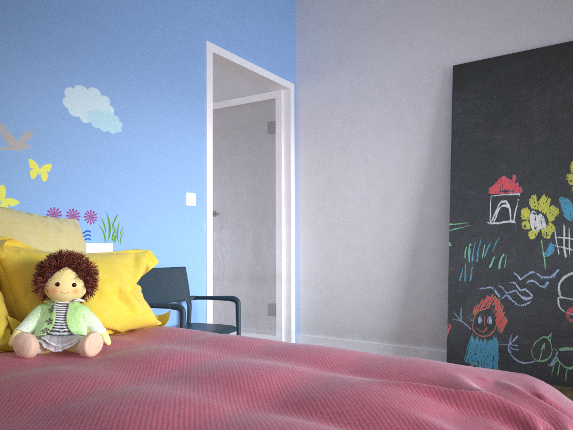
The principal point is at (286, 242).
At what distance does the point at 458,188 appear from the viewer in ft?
10.6

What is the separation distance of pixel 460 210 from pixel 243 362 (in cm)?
233

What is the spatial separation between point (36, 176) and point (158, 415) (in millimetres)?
1762

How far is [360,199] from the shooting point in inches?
148

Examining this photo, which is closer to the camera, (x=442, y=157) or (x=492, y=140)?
(x=492, y=140)

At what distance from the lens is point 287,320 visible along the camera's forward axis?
4.01 meters

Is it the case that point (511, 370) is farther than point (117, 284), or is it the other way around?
point (511, 370)

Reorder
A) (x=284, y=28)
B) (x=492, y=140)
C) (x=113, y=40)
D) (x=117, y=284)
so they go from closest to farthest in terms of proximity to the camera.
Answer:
(x=117, y=284) < (x=113, y=40) < (x=492, y=140) < (x=284, y=28)

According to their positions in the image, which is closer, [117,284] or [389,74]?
[117,284]

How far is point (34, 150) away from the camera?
2.27 metres

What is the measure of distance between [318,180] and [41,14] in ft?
7.37

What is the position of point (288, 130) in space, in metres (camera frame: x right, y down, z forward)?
(0.02, -0.91, 4.03)

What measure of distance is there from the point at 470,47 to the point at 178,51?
1.92 m

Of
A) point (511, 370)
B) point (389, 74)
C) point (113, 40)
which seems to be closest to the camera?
point (113, 40)

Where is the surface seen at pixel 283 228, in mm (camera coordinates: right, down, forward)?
(-25, -115, 4037)

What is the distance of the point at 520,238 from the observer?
2.99 metres

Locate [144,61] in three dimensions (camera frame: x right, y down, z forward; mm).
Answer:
(-802, -1023, 2803)

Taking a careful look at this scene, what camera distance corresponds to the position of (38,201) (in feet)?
7.50

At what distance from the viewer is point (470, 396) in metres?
1.03

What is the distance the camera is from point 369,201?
3719mm

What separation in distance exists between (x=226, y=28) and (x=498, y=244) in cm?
229

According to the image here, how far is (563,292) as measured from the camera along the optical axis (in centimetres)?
284

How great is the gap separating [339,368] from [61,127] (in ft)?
6.05
